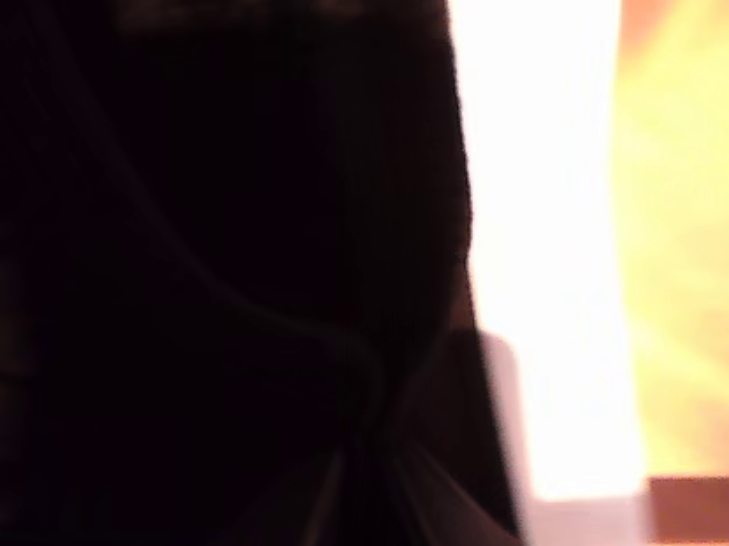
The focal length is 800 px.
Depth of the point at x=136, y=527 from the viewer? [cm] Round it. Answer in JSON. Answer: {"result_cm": 15}
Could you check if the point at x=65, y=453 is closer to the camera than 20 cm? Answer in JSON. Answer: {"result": true}
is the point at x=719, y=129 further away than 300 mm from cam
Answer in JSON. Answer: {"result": false}
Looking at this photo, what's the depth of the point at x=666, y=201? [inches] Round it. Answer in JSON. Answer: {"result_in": 6}
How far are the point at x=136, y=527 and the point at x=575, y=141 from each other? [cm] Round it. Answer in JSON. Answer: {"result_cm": 11}
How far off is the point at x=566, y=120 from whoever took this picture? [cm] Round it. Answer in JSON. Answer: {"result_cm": 16}
